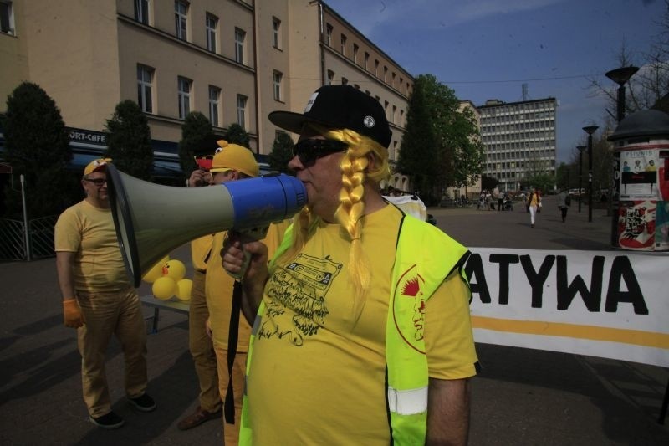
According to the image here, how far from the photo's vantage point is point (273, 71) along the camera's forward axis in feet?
88.8

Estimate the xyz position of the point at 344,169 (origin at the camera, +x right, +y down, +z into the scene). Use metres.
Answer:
(0.03, -0.17, 1.36)

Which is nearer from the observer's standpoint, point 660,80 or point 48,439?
point 48,439

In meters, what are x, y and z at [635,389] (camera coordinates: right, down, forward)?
(2.67, 1.47, 3.77)

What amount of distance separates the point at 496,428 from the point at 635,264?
64.9 inches

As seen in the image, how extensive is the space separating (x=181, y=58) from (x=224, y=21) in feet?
14.3

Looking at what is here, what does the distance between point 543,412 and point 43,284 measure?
30.2ft

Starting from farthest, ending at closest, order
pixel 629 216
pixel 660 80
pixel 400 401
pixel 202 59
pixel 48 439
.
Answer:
pixel 202 59 > pixel 660 80 > pixel 629 216 > pixel 48 439 > pixel 400 401

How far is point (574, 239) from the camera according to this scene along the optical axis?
13406mm

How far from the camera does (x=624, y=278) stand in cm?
328

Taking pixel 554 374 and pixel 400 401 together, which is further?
pixel 554 374

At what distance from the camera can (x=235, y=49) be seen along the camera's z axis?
24.0 meters

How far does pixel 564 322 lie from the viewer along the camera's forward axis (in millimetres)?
3475

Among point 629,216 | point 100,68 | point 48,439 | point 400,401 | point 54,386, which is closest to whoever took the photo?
point 400,401

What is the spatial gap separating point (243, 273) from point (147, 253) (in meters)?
0.43

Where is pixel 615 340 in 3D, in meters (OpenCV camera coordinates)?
(2.18, 0.91, 3.30)

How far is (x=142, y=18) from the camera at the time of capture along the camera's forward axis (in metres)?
18.5

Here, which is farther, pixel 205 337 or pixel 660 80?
pixel 660 80

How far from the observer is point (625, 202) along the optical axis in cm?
628

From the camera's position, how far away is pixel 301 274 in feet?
4.62

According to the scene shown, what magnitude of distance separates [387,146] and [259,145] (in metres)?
25.1

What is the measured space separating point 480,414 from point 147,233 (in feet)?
10.4

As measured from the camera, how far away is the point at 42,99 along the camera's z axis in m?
12.2
